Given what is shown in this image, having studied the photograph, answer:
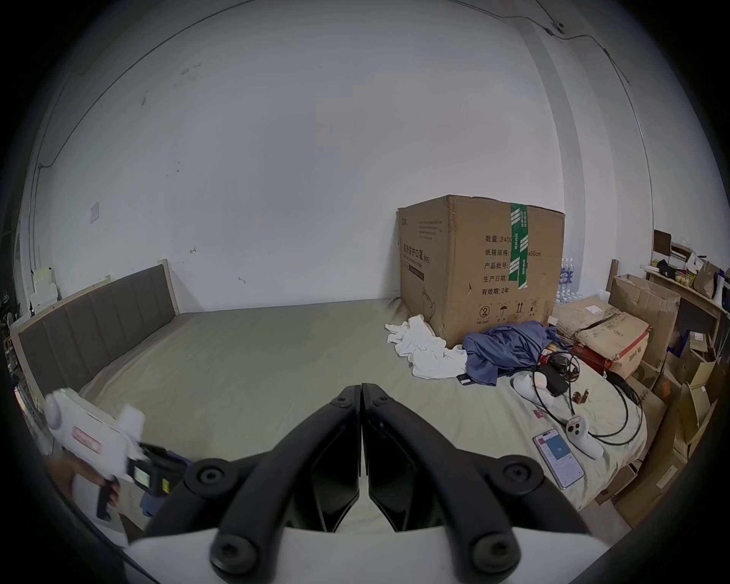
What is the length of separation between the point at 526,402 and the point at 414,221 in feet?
2.52

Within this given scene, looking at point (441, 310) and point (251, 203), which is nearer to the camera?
point (441, 310)

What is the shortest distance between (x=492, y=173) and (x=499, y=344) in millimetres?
1097

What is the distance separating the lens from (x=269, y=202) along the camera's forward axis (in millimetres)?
1040

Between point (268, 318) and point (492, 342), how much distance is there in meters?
0.99

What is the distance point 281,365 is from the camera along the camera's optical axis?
25.46 inches

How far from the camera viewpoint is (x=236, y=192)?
999 millimetres

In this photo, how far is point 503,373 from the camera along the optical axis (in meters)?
0.53

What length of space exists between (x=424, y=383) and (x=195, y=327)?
1.13 m

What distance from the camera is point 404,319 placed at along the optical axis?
0.95 meters

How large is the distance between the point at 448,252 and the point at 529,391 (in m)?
0.45

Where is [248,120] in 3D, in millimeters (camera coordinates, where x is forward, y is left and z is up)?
(865, 677, 995)

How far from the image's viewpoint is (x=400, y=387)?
0.54 m

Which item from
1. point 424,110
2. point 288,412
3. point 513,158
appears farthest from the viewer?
point 513,158

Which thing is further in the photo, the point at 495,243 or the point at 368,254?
the point at 368,254

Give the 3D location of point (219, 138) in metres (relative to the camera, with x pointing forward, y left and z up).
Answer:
(0.875, 0.864, 0.917)

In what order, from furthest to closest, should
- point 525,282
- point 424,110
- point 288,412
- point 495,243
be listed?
point 424,110 → point 525,282 → point 495,243 → point 288,412

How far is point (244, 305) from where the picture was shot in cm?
120.1

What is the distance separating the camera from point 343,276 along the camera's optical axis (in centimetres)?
120.5

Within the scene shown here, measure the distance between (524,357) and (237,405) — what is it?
839mm

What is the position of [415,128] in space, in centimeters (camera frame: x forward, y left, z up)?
(96.5, -28.1, 92.2)

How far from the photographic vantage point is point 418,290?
88.8 centimetres

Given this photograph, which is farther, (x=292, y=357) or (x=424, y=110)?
(x=424, y=110)
